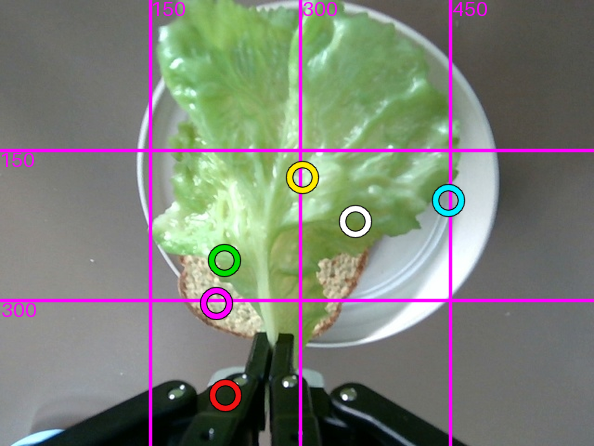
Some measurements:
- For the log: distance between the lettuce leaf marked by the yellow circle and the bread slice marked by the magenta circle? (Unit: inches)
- approx. 5.3 inches
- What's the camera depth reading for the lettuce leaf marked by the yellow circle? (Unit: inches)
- approx. 4.6 inches
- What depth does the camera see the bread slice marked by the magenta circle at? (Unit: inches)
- approx. 8.7 inches
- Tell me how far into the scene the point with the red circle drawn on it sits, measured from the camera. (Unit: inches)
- approx. 4.3 inches
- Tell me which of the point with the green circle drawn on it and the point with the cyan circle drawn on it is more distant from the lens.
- the point with the cyan circle drawn on it
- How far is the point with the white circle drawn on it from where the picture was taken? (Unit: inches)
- approx. 5.0 inches
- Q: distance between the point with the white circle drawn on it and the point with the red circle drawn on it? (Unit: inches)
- approx. 2.8 inches
